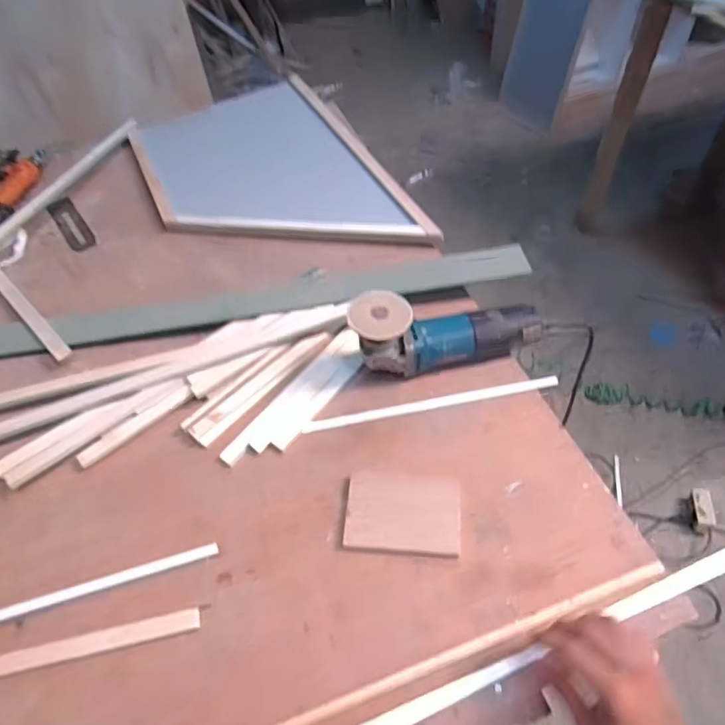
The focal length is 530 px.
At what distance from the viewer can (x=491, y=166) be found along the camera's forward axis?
2.425m

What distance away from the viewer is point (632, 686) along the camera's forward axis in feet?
1.361

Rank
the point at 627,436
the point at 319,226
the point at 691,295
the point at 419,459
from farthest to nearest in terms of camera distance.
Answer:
the point at 691,295, the point at 627,436, the point at 319,226, the point at 419,459

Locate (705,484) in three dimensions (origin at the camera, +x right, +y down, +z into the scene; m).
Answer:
(0.993, 0.355, 1.539)

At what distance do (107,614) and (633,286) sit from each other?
2074 mm

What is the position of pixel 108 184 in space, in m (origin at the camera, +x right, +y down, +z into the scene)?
(-0.524, -0.366, 1.097)

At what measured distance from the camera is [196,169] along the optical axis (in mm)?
1061

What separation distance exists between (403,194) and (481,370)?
1.272 feet

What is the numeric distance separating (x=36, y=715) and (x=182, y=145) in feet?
3.291

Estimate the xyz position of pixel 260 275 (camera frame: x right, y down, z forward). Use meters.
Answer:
(-0.169, -0.145, 0.881)

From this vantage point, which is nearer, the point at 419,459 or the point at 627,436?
the point at 419,459

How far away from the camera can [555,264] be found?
2.254 meters

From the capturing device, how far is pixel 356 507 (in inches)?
24.14

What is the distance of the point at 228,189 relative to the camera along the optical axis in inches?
40.12

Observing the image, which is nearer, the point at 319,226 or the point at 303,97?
the point at 319,226

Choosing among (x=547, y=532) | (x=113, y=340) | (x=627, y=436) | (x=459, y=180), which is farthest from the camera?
(x=459, y=180)

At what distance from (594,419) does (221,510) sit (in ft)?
4.465

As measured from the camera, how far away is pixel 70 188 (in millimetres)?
1096

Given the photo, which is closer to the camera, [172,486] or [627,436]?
[172,486]

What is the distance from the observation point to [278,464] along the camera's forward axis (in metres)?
0.669

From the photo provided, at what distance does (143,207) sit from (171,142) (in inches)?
7.75

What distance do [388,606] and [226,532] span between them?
0.673 feet

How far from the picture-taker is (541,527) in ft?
1.948
